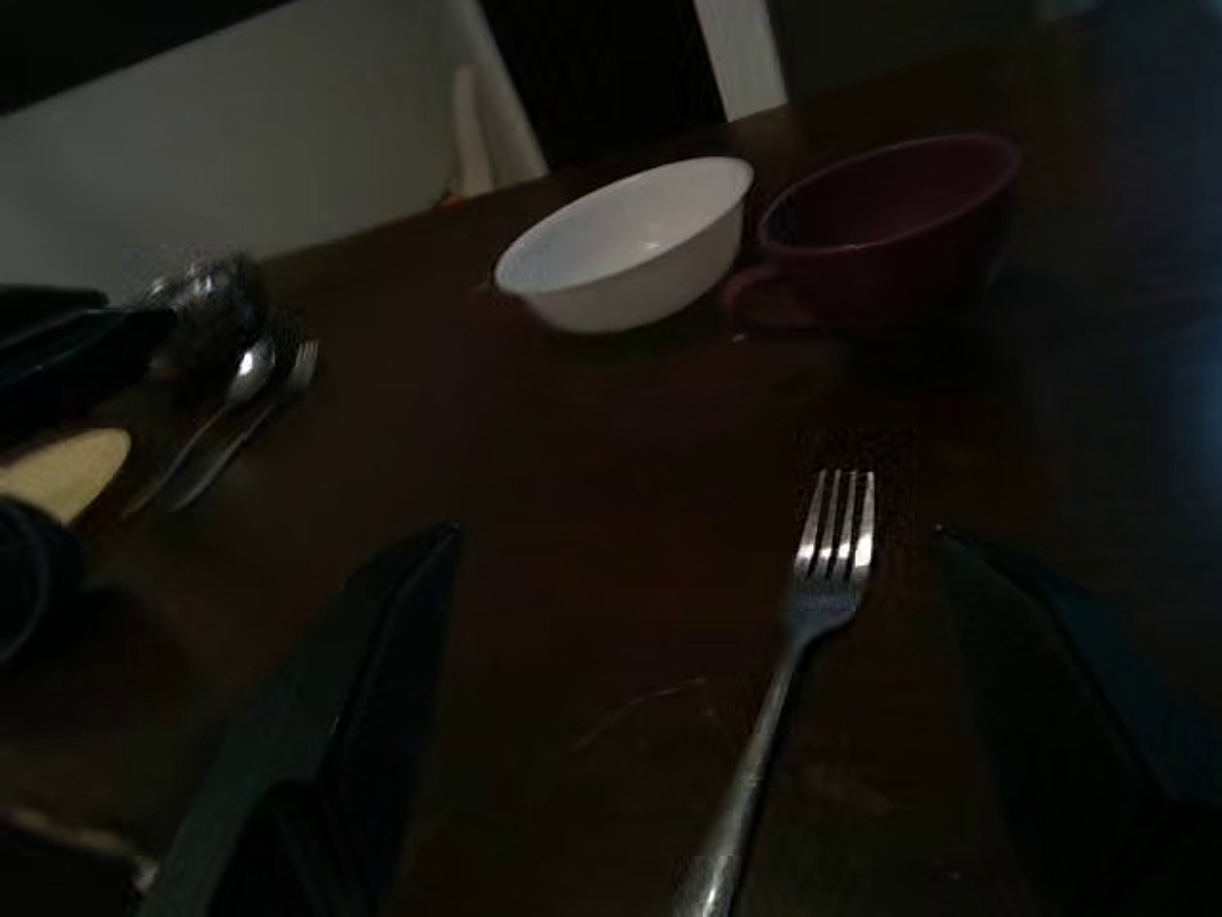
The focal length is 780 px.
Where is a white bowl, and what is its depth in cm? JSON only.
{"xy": [566, 262], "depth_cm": 48.1}
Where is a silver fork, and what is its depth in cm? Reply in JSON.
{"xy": [833, 558], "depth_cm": 24.0}
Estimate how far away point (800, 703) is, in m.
0.20
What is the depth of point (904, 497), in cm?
24.9
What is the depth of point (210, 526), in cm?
43.4
